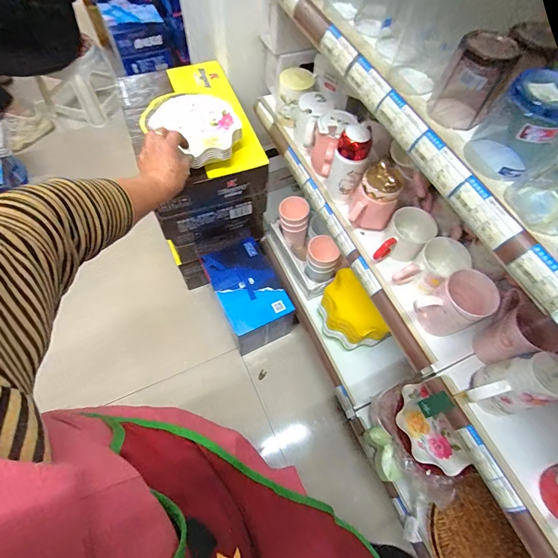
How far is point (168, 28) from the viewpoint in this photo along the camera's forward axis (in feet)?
4.329

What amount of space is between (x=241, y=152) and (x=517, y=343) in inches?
24.81

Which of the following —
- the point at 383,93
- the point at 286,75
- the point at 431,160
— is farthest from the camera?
the point at 286,75

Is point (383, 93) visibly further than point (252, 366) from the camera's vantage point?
No

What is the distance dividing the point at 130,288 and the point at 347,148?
0.874 m

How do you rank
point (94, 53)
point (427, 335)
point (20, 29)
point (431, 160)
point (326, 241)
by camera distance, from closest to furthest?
point (431, 160) → point (427, 335) → point (326, 241) → point (20, 29) → point (94, 53)

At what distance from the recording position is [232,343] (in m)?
1.052

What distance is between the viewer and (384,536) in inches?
33.54

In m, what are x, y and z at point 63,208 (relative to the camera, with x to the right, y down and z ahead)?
(-0.220, -0.072, 0.335)

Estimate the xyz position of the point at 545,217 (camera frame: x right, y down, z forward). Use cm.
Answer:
(27.9, -6.5, 34.5)

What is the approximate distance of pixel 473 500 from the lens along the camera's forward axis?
712 millimetres

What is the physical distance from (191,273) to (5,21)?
0.964 m

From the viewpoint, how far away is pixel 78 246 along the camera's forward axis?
0.361m

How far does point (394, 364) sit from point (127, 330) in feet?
2.732

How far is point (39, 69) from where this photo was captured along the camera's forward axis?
1.246 metres

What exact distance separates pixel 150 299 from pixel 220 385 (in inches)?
15.63

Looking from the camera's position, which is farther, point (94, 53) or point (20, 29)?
point (94, 53)

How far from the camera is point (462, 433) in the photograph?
52.9cm

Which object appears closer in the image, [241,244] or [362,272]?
[362,272]

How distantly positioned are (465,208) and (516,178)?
0.198ft

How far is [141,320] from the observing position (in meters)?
1.105

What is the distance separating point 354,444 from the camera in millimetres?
941

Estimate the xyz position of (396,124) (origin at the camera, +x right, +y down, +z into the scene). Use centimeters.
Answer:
(15.4, -20.3, 43.2)
